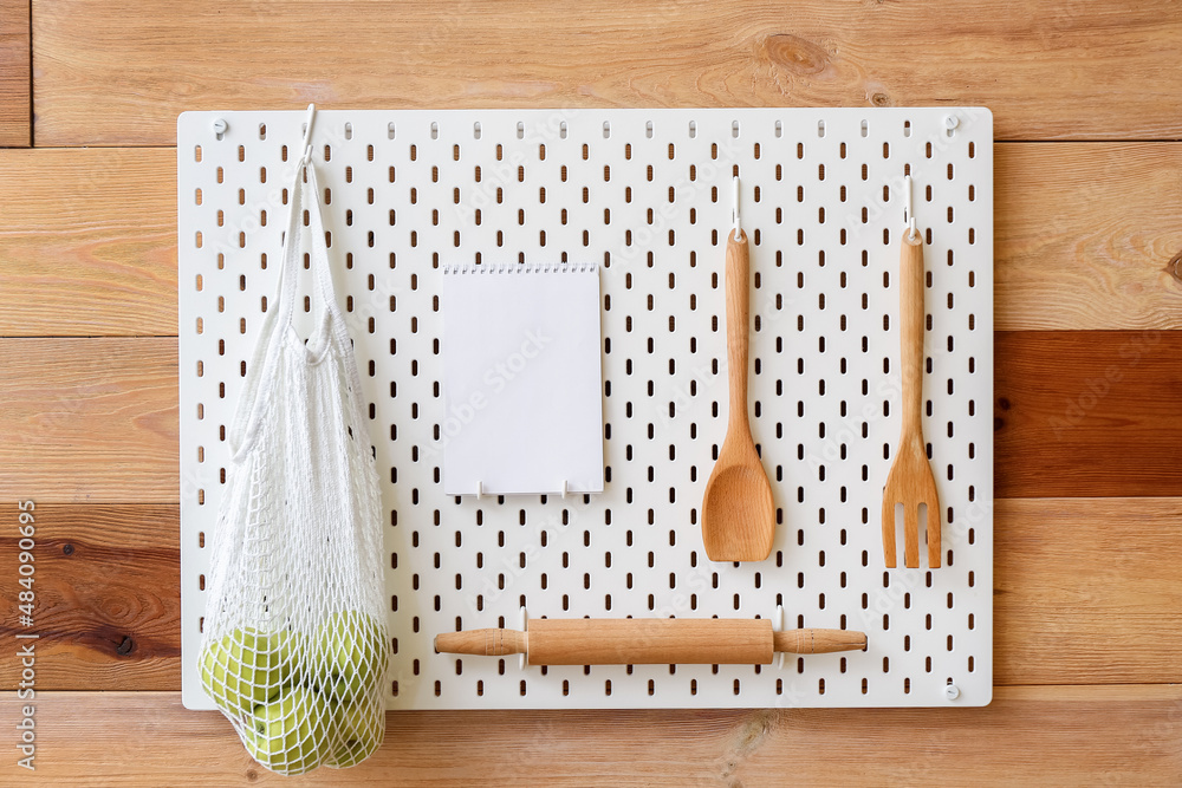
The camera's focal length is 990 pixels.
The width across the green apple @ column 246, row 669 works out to 0.084m.
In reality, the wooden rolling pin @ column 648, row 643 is 0.042m wide.
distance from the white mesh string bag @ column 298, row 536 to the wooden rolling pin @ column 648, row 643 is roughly 0.325m
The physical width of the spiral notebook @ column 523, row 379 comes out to 0.144m.
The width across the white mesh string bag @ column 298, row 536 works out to 0.144m.
